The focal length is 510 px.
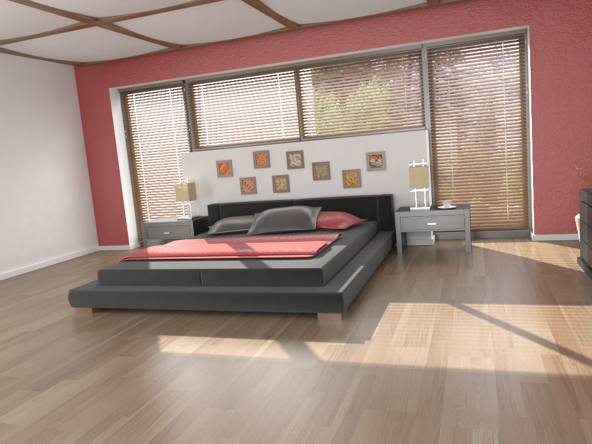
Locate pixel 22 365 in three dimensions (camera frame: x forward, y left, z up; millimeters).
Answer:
(2975, 1585, -834)

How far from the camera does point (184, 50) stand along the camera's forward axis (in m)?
6.11

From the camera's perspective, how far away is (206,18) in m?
4.59

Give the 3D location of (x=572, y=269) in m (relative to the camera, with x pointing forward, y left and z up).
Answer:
(4.00, -2.16, -0.37)

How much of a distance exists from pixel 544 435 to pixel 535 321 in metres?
1.23

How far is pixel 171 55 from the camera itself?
618cm

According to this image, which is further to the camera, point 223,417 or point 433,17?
point 433,17

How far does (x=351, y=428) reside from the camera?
2.01 m

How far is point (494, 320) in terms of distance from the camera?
9.98 ft

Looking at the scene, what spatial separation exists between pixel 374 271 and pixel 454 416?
2481mm

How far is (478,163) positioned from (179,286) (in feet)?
11.2

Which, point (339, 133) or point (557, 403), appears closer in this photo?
point (557, 403)

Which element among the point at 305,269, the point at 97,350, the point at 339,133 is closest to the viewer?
the point at 97,350

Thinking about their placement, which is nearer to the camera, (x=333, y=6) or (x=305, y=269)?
(x=305, y=269)

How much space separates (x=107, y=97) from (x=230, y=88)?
1.67 meters

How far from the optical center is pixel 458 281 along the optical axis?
395cm

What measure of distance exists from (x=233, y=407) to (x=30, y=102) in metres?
5.18

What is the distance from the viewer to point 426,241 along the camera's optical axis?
542 centimetres

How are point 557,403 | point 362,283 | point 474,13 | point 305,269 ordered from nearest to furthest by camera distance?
point 557,403 → point 305,269 → point 362,283 → point 474,13

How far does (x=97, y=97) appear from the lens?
6612 mm

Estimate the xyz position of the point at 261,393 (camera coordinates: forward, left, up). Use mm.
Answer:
(2370, 162, -792)

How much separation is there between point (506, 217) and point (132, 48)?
437 cm

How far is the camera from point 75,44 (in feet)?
16.7
